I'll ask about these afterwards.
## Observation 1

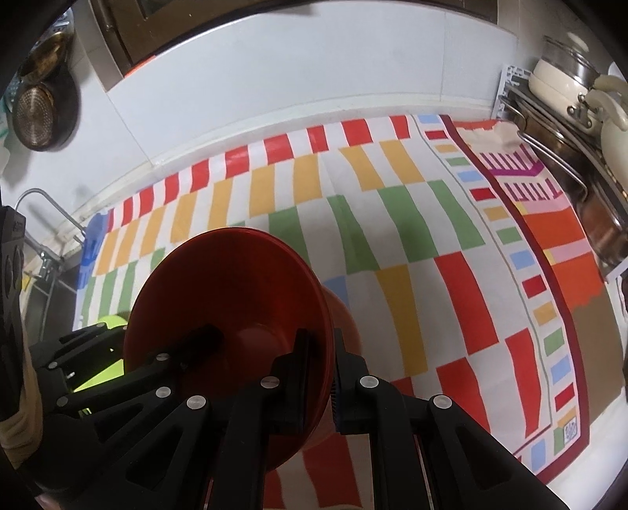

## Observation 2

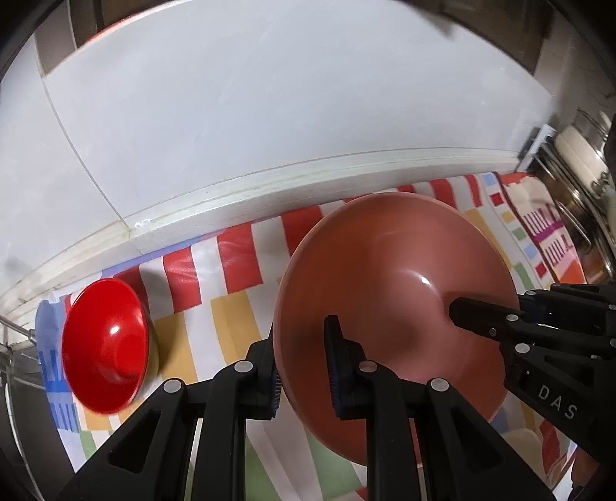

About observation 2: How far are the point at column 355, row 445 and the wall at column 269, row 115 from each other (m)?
0.233 m
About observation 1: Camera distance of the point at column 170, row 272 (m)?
0.123 m
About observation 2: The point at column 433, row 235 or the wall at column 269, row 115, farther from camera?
The wall at column 269, row 115
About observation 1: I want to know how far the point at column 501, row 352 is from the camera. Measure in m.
0.182 m
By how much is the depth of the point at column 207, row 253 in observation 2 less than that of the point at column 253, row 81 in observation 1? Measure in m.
0.063 m
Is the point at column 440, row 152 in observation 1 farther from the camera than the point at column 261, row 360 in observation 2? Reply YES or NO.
YES
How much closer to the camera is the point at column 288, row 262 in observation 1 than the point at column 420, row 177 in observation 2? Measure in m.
0.175 m
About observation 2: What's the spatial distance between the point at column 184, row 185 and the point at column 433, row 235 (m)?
0.219 m
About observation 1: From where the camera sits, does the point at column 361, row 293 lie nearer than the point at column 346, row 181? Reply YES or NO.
YES
